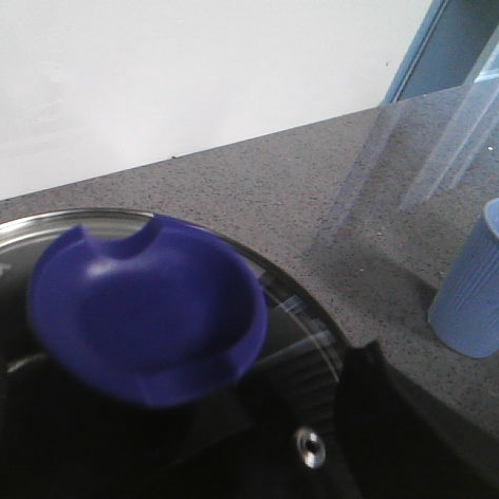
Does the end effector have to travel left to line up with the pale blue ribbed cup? no
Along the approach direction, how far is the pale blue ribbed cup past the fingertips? Still 23.3 centimetres.
